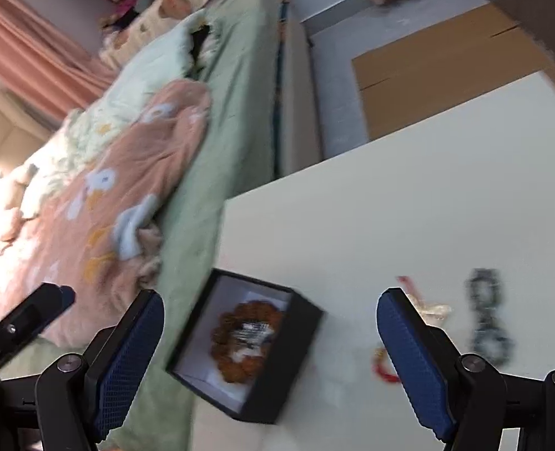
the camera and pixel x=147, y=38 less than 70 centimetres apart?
Nope
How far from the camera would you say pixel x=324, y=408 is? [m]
0.251 metres
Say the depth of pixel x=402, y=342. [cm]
9.4 centimetres
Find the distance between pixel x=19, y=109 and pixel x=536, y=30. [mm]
2897 millimetres
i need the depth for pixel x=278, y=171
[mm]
717 millimetres
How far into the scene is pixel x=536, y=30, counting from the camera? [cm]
70.0 centimetres
